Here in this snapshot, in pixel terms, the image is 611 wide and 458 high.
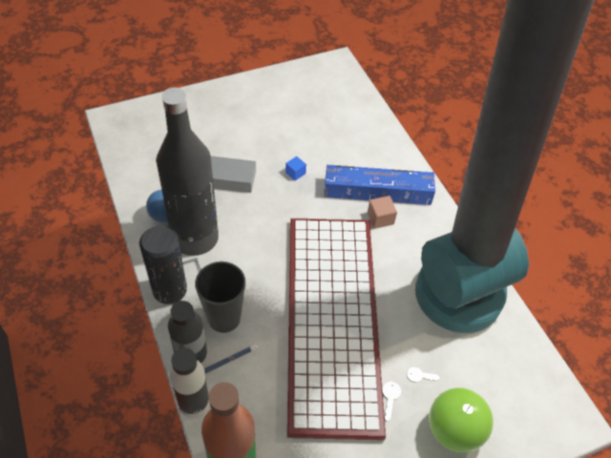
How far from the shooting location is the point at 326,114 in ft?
4.065

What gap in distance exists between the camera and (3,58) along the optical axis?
2.310 m

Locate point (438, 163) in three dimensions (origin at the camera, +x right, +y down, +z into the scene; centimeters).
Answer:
(42.1, -20.7, 210.6)

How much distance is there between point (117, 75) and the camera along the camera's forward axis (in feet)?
7.490

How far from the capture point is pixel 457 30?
8.246ft

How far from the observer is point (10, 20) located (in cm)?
243.7

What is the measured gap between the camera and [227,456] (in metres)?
0.728

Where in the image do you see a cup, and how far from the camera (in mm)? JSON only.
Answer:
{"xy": [221, 289], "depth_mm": 959}

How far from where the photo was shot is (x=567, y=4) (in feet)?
1.997

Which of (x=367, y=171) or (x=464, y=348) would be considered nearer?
(x=464, y=348)

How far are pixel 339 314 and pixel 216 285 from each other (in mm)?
185

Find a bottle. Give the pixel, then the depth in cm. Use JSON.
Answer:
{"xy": [186, 179], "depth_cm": 89.2}

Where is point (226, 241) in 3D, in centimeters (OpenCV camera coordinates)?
(-12.6, 2.1, 105.8)

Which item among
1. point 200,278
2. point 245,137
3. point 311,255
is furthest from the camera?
point 245,137

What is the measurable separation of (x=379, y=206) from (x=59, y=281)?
1.082 metres

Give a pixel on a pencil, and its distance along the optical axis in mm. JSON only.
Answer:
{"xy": [230, 358], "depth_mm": 931}

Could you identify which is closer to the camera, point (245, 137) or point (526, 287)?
point (245, 137)

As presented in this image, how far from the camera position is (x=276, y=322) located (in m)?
0.977

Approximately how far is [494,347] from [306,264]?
0.986ft

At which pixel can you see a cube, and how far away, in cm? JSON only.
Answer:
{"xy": [382, 212], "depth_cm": 106.3}

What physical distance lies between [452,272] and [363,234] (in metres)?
0.201
